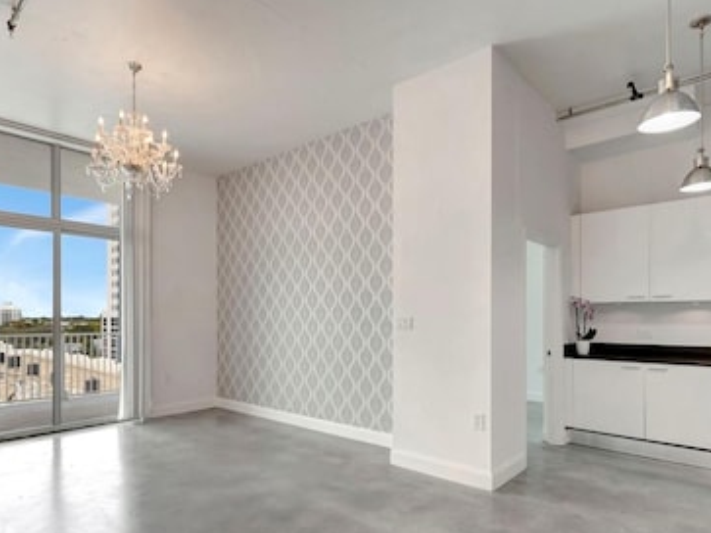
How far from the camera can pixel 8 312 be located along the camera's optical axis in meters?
4.82

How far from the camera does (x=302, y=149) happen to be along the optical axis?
5.70m

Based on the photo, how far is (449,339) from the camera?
3749 mm

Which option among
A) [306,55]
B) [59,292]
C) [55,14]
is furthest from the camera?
[59,292]

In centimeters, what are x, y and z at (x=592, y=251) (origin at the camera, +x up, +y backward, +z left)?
(10, -505, -240)

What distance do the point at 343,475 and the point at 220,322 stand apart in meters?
3.54

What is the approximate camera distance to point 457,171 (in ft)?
12.6

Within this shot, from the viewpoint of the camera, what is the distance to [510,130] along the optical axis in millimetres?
3973

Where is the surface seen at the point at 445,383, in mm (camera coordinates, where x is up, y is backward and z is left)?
(-963, -3721, -699)

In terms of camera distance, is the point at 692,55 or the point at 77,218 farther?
the point at 77,218

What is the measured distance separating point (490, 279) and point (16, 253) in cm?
493

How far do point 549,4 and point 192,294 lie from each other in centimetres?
510

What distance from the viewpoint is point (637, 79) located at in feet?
14.1

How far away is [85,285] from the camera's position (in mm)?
5471

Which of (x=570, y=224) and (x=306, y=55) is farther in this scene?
(x=570, y=224)

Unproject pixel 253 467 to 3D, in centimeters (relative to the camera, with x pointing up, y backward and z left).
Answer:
(-176, -381, 90)

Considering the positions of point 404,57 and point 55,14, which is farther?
point 404,57

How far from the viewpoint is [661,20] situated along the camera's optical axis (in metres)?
3.49

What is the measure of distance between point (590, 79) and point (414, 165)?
5.44ft

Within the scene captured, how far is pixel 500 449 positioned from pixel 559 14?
3071 mm

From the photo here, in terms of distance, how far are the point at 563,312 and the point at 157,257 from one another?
4868 millimetres

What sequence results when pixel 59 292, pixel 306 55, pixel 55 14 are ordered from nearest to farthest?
pixel 55 14
pixel 306 55
pixel 59 292

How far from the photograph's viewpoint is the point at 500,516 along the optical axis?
9.66 feet
